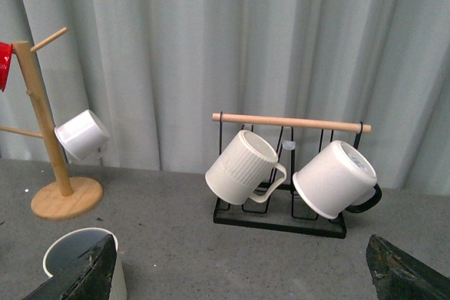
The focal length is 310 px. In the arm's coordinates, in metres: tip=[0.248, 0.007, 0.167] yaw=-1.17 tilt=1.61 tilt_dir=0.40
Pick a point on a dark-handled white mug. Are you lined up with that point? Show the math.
Dark-handled white mug: at (334, 180)
Going straight down, the gripper lands: below the picture
Error right in the picture ≈ 0.162 m
Error up in the picture ≈ 0.301 m
Picture right, in the arm's axes = (cos(yaw), sin(yaw)) = (cos(-1.17), sin(-1.17)) = (0.390, -0.921)
Picture up, in the arm's axes = (-sin(yaw), cos(yaw)) = (0.921, 0.390)
Move = error right · picture right + error up · picture up = 0.162 · (0.390, -0.921) + 0.301 · (0.921, 0.390) = (0.340, -0.032) m
New position = tip + move = (0.248, 0.007) + (0.340, -0.032) = (0.588, -0.025) m
Length of the move = √(0.340² + (-0.032)²) = 0.342 m
Lined up (within 0.02 m)? 0.342 ≥ 0.02, so no
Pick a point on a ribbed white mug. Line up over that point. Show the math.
Ribbed white mug: at (242, 169)
Going straight down, the gripper lands: below the picture
Error right in the picture ≈ 0.035 m
Error up in the picture ≈ 0.332 m
Picture right, in the arm's axes = (cos(yaw), sin(yaw)) = (cos(-1.17), sin(-1.17)) = (0.390, -0.921)
Picture up, in the arm's axes = (-sin(yaw), cos(yaw)) = (0.921, 0.390)
Move = error right · picture right + error up · picture up = 0.035 · (0.390, -0.921) + 0.332 · (0.921, 0.390) = (0.319, 0.097) m
New position = tip + move = (0.248, 0.007) + (0.319, 0.097) = (0.567, 0.104) m
Length of the move = √(0.319² + 0.097²) = 0.333 m
Already lined up (within 0.02 m)? 0.333 ≥ 0.02, so no
